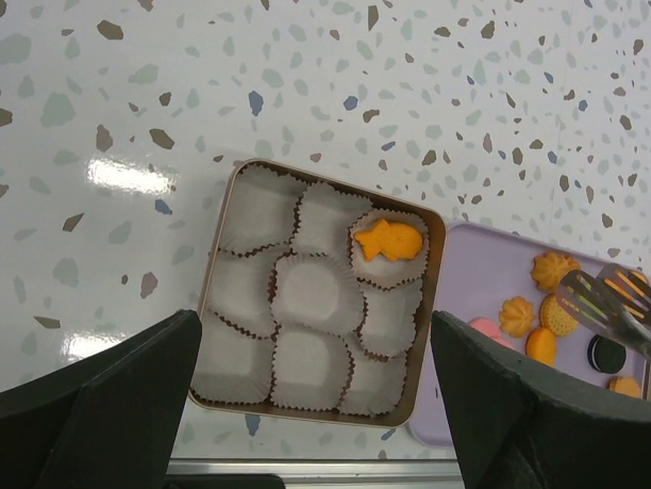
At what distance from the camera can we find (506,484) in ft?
0.279

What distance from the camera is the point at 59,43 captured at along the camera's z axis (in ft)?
1.051

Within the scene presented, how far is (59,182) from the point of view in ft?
1.038

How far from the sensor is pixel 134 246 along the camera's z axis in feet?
1.082

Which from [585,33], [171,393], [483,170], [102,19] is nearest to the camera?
[171,393]

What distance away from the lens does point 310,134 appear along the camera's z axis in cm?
37.7

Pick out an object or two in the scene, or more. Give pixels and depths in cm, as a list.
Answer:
- box [426,298]: 35.9 cm

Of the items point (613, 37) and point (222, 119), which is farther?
point (613, 37)

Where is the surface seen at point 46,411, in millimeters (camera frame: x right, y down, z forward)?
(-45, 27, 68)

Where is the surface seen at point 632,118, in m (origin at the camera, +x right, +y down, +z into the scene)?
(0.382, -0.156, 0.502)

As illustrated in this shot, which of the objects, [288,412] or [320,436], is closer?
[288,412]

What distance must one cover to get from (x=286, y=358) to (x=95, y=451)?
275mm

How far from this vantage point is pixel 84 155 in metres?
0.322

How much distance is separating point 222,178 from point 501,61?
32.7 centimetres

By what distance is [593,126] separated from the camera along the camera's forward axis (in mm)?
482

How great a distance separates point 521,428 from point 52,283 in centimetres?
33.6

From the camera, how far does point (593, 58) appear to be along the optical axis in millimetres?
487

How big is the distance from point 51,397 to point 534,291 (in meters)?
0.460
